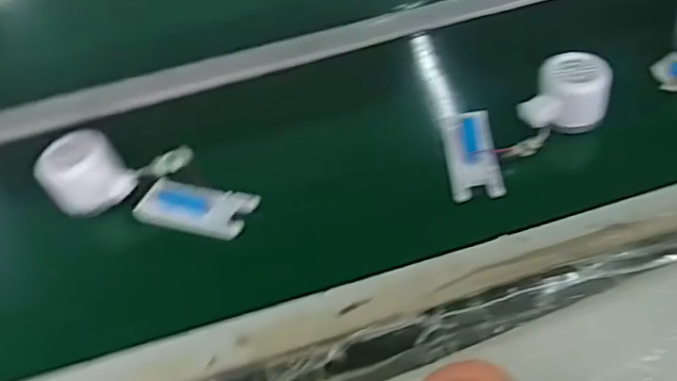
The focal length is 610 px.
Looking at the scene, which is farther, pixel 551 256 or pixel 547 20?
pixel 547 20

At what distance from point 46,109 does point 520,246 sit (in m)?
0.56

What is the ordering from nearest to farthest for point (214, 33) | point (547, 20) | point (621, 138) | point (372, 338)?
point (372, 338) → point (621, 138) → point (547, 20) → point (214, 33)

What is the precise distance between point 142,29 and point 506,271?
27.10 inches

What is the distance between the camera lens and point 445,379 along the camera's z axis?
0.30 meters

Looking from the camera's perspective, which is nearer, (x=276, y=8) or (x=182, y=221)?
(x=182, y=221)

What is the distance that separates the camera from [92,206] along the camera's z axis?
575 mm

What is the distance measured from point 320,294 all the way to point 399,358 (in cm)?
8.3

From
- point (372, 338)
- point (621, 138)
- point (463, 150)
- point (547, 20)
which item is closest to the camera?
point (372, 338)

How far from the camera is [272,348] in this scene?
45.5 centimetres

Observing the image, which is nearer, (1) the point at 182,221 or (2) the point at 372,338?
(2) the point at 372,338

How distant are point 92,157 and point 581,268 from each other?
424 millimetres

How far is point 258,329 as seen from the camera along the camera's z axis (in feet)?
1.53

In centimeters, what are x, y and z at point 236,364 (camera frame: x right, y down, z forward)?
(-7.2, 12.6, 45.5)

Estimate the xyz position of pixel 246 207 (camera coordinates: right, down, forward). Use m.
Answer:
(-0.077, 0.015, 0.548)

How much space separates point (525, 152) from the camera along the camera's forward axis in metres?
0.52

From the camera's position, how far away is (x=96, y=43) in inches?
36.82

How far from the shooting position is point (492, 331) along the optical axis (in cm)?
43.6

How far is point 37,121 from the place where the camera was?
73.7cm

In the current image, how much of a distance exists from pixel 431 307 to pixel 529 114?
0.20 m

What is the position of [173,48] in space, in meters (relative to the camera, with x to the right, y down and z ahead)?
(-0.234, -0.206, 0.933)

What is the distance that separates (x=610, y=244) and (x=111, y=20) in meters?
0.77

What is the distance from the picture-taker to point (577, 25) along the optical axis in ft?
2.58
